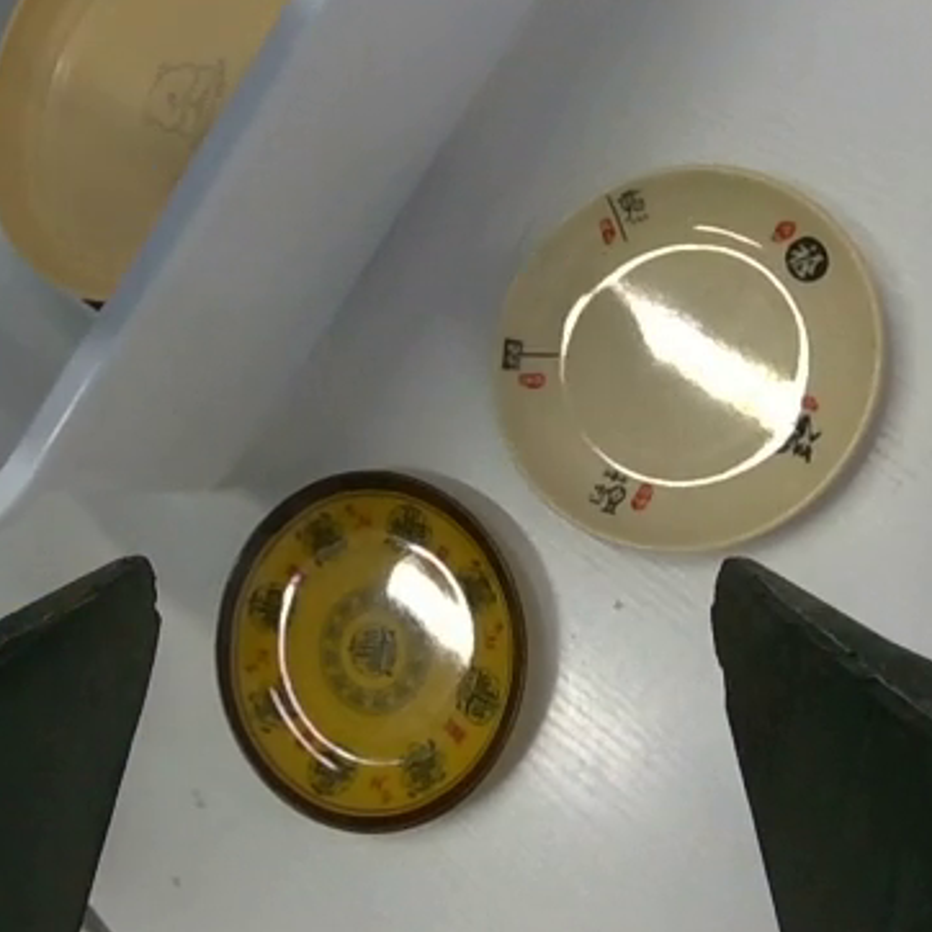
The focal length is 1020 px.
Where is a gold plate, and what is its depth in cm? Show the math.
Position in the image: (374, 626)
Endpoints: (372, 475), (372, 830)
Apparent size = 830 - 475 = 355 px
True size ≈ 14.8 cm
Depth = focal length × true size / apparent size = 1020 × 14.8 / 355 = 42.5 cm
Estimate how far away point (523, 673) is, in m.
0.40
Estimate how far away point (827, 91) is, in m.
0.39
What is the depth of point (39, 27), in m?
0.48
